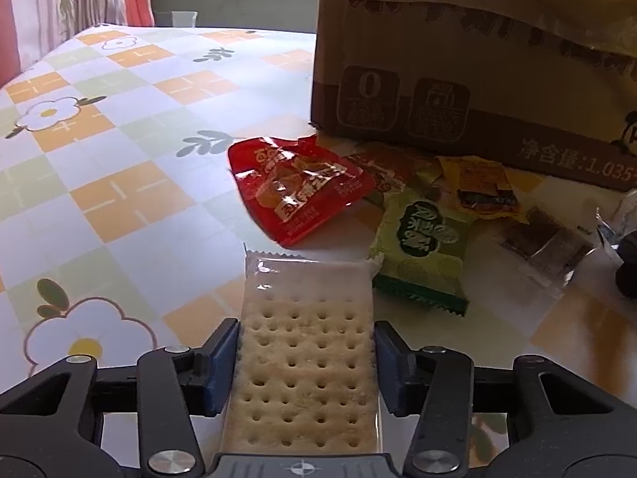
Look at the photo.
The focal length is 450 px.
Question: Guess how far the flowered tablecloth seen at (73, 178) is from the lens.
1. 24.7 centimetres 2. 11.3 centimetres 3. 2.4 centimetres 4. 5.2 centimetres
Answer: 1

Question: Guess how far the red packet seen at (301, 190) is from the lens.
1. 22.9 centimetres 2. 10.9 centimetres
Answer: 1

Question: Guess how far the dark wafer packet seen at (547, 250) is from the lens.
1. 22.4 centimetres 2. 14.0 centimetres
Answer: 1

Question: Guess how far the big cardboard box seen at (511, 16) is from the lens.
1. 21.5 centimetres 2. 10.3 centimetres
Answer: 1

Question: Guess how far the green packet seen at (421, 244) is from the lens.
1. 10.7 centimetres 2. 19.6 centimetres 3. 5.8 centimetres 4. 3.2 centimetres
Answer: 2

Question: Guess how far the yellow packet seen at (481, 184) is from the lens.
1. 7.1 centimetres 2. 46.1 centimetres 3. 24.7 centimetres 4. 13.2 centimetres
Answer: 3

